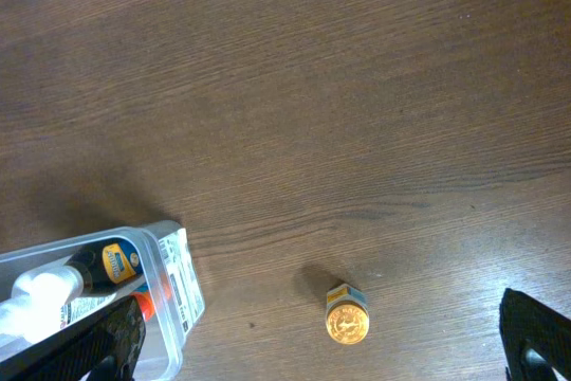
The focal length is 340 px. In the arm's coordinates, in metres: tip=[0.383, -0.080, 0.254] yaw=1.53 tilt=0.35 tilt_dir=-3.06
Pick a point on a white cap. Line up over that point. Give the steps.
White cap: at (55, 289)
Going straight down, the gripper lands at: (320, 204)
Offset right in the image ≈ -0.197 m
Offset up in the image ≈ -0.054 m
Image right, in the arm's axes = (cos(yaw), sin(yaw)) = (cos(1.53), sin(1.53)) = (0.041, 0.999)
Image up, in the arm's axes = (-sin(yaw), cos(yaw)) = (-0.999, 0.041)
Move = offset right × image right + offset up × image up = -0.197 × (0.041, 0.999) + (-0.054) × (-0.999, 0.041) = (0.046, -0.199) m
Goal = tip + move = (0.383, -0.080) + (0.046, -0.199) = (0.429, -0.279) m
Distance to move = √(0.046² + (-0.199)²) = 0.204 m
Already lined up (within 0.02 m)? 0.204 ≥ 0.02, so no
